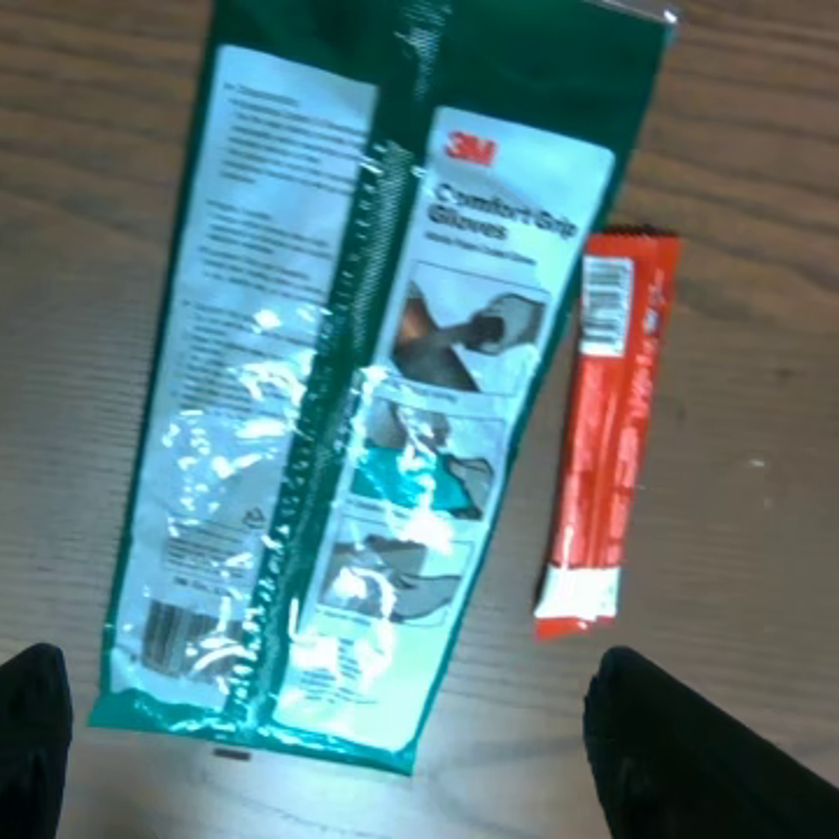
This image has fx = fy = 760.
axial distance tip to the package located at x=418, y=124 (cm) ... 18.1
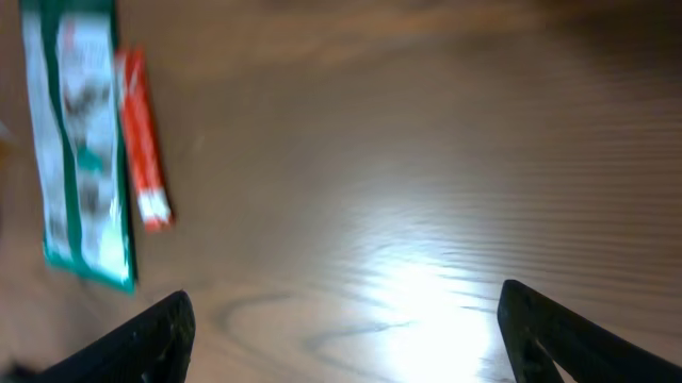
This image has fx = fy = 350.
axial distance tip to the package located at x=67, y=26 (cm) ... 26.7
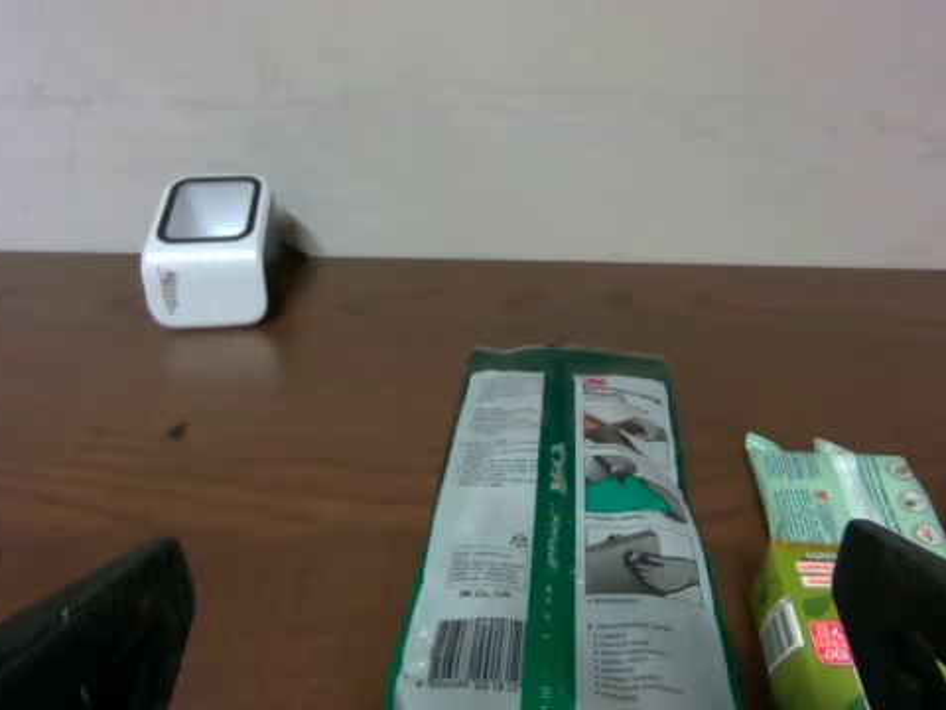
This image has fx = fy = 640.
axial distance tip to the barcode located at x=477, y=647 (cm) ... 10.9
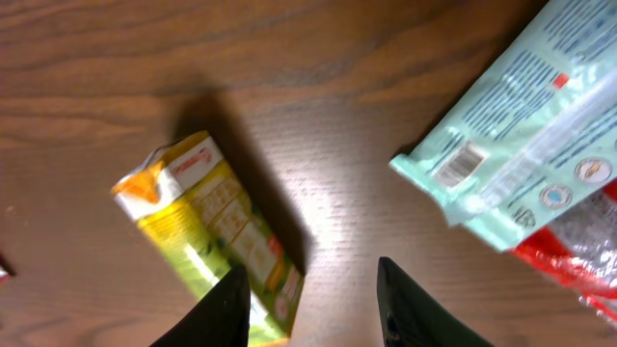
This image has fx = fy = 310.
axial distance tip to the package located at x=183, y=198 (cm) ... 7.5
